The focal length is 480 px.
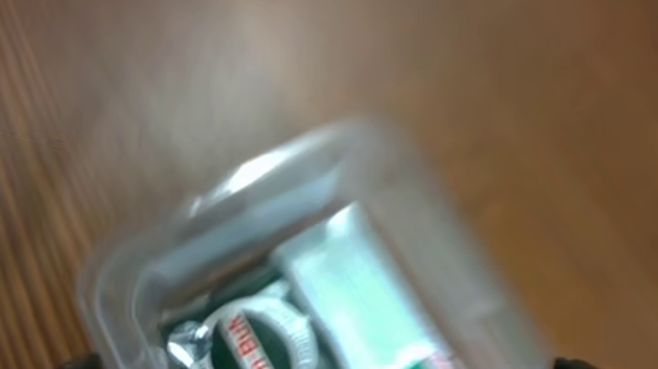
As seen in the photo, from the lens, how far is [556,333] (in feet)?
0.899

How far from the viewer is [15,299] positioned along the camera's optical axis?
0.807 feet

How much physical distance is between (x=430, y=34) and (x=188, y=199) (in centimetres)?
19.8

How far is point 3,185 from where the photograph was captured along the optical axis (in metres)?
0.265

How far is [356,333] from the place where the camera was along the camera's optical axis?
9.05 inches

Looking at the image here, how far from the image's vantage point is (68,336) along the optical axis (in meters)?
0.243

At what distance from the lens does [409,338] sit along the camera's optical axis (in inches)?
9.08

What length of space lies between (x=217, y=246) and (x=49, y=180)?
10.1 centimetres

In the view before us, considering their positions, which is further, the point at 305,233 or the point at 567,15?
the point at 567,15

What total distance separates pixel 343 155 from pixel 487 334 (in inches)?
5.33

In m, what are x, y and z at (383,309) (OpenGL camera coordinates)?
(0.027, -0.063, -0.236)

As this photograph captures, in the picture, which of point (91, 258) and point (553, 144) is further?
point (553, 144)

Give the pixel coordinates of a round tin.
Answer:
(254, 358)

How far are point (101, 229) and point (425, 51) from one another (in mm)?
233

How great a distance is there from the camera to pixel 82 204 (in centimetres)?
26.6

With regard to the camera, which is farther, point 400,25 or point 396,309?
point 400,25

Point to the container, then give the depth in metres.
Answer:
(134, 287), 0.255 metres

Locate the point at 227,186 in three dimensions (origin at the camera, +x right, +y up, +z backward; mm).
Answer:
(-59, -2, -279)

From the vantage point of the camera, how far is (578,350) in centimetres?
27.2
